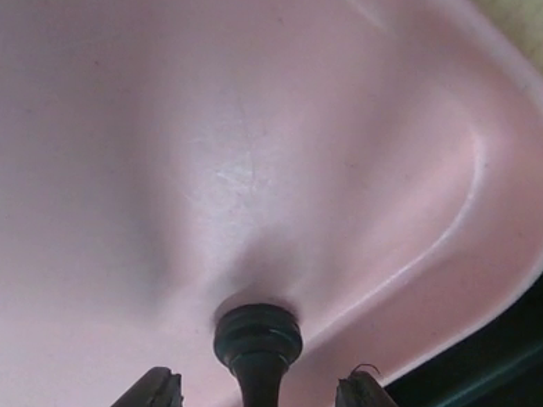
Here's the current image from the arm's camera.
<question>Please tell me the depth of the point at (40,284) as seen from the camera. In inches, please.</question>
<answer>approximately 3.9 inches</answer>
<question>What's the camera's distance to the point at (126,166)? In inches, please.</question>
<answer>approximately 3.3 inches</answer>
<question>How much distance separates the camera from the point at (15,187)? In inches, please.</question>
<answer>approximately 3.4 inches</answer>
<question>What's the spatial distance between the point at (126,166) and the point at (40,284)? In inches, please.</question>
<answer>approximately 1.3 inches</answer>
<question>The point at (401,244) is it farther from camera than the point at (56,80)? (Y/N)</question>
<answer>Y</answer>
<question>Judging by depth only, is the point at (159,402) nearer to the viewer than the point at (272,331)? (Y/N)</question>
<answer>Y</answer>
